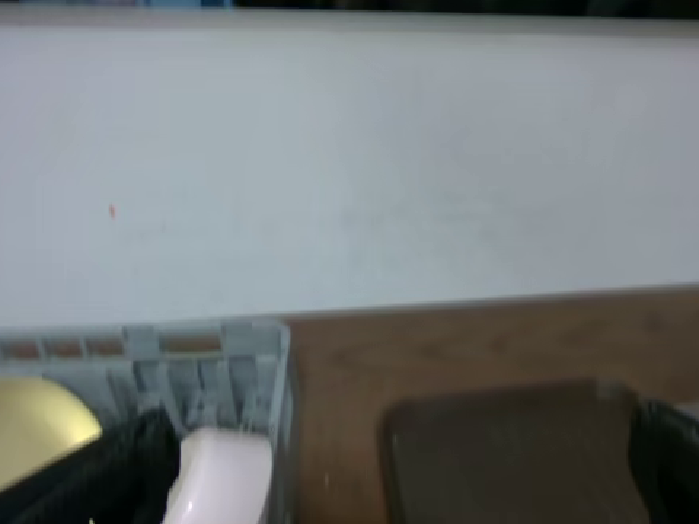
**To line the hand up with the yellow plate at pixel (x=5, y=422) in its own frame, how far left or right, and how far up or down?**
left: 10.4 in / down: 6.5 in

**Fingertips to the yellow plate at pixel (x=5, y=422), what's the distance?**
about 14.0 in

